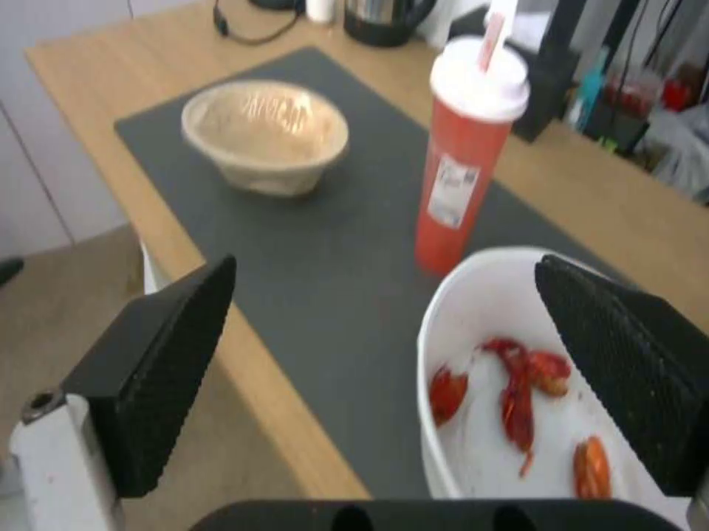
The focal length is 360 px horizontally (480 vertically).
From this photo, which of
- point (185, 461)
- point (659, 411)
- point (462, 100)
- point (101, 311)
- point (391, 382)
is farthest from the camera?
point (101, 311)

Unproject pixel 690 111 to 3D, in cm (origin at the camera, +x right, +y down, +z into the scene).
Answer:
(172.3, -58.1, 183.9)

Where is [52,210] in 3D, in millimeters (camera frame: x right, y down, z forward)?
(-1108, -142, 1301)

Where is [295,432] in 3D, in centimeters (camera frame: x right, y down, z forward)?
(-5.5, 11.6, 32.6)

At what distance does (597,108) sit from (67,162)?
5.632ft

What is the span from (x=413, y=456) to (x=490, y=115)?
0.232m

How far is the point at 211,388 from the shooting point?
1.169m

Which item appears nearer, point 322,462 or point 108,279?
point 322,462

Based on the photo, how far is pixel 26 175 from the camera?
46.68 inches

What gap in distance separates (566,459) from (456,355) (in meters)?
0.118

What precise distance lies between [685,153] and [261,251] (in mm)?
2100

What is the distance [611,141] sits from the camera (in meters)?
1.004

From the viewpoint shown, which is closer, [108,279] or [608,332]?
[608,332]

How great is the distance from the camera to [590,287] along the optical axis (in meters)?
0.094

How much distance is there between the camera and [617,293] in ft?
0.294

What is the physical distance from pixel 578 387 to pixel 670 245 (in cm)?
30.4

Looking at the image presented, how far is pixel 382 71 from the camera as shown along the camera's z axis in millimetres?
720

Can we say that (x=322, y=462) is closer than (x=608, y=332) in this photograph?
No

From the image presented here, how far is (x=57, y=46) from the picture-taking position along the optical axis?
650 millimetres

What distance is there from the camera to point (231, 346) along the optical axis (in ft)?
1.195

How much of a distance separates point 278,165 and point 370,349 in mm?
186

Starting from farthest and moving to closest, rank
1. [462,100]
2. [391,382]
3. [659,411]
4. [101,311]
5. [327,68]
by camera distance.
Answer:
[101,311]
[327,68]
[391,382]
[462,100]
[659,411]

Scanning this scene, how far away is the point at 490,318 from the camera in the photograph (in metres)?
0.368
